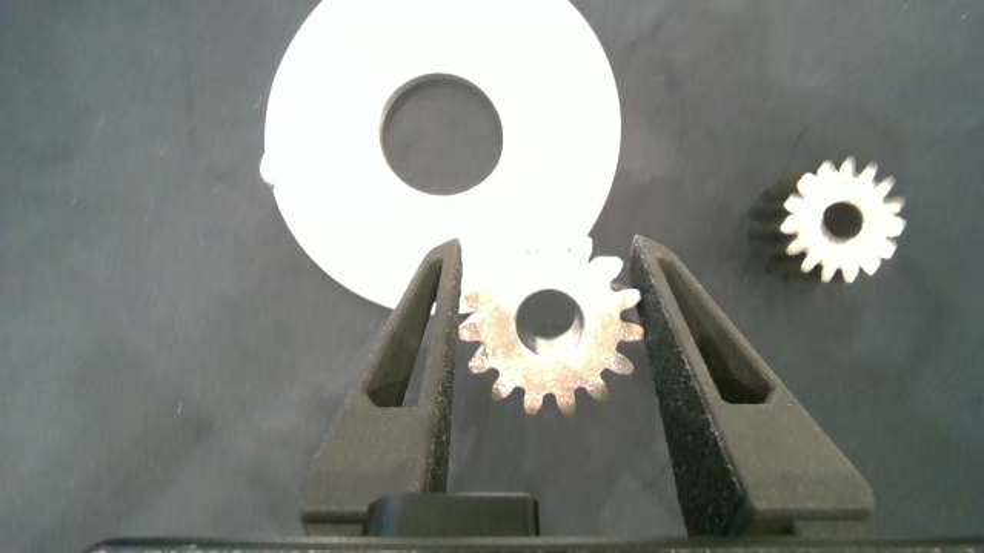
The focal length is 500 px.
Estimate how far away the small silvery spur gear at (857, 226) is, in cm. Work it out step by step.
True size ≈ 4.2 cm
Endpoints: (791, 196), (896, 244)
Apparent size = sqrt((896 - 791)^2 + (244 - 196)^2) = 115 px
Depth = focal length * true size / apparent size = 500 * 4.2 / 115 = 18.3 cm
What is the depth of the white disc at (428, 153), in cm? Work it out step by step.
True size ≈ 14.1 cm
Endpoints: (265, 153), (617, 153)
Apparent size = 617 - 265 = 352 px
Depth = focal length * true size / apparent size = 500 * 14.1 / 352 = 20.0 cm
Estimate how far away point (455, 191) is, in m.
0.20
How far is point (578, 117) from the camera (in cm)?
19.4
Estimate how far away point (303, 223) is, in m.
0.20
